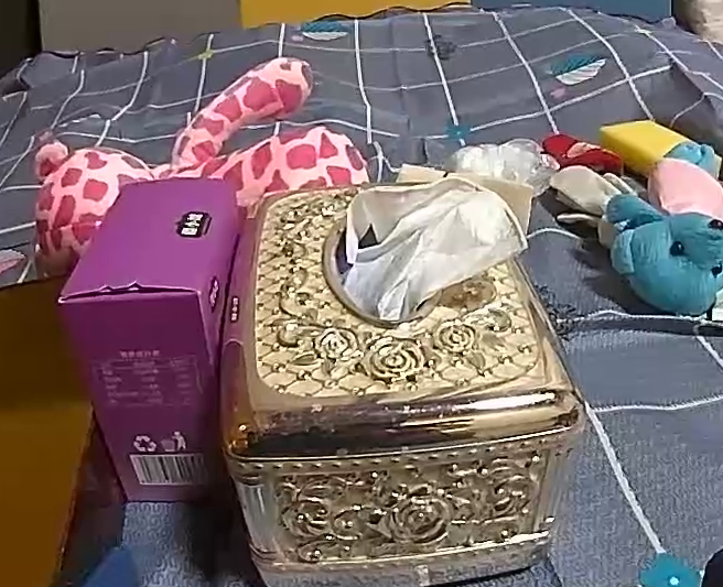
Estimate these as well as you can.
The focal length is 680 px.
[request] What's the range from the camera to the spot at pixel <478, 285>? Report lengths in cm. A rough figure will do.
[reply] 25cm
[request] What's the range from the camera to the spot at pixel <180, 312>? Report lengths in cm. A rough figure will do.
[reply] 25cm
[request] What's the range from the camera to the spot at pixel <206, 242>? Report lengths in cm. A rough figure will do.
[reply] 27cm
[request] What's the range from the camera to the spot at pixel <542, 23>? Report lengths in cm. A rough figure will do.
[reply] 88cm
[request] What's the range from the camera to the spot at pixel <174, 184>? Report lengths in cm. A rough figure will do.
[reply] 32cm
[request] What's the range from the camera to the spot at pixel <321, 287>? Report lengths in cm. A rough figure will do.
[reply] 25cm
